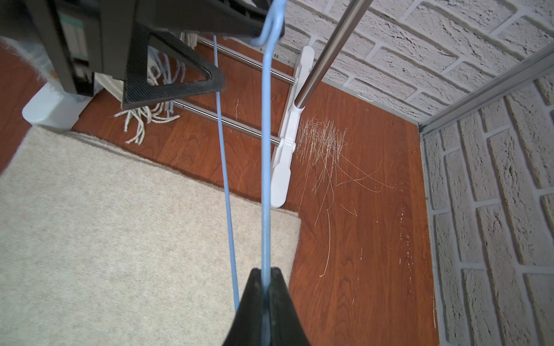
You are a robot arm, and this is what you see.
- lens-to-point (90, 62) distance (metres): 0.10
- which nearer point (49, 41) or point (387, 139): point (49, 41)
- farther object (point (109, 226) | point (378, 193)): point (378, 193)
